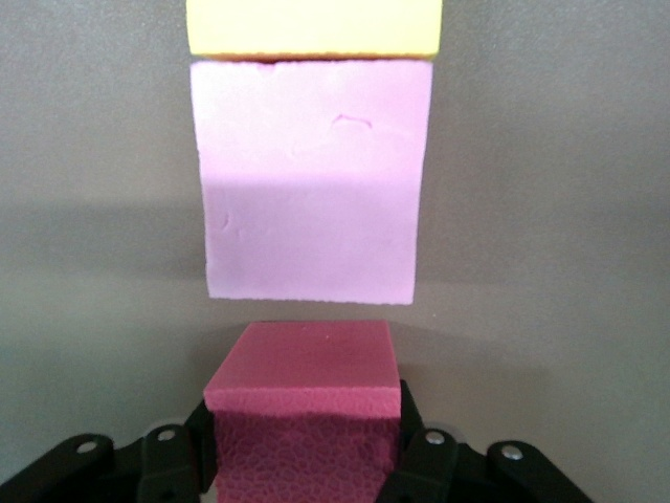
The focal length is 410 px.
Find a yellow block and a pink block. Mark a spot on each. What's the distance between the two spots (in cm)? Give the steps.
Yellow block: pixel (313, 26), depth: about 9.2 cm
Pink block: pixel (311, 177), depth: about 10.2 cm
Offset across the image: about 3.2 cm
Depth offset = 10.2 - 9.2 = 1.0 cm
Distance = sqrt(offset across the image^2 + depth offset^2) = sqrt(3.2^2 + 1.0^2) = 3.4 cm
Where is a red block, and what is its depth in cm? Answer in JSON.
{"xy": [303, 367], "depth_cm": 13.2}
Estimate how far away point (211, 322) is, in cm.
18.5
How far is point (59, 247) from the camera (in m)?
0.18
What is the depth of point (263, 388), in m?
0.12
